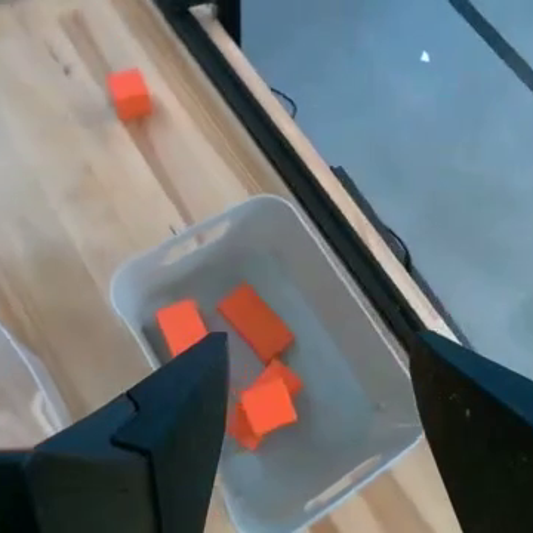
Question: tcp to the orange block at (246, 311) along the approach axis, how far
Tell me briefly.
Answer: 244 millimetres along the approach axis.

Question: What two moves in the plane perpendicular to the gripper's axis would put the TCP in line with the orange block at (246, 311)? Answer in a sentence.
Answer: The gripper should go 37 millimetres to the left and 109 millimetres down.

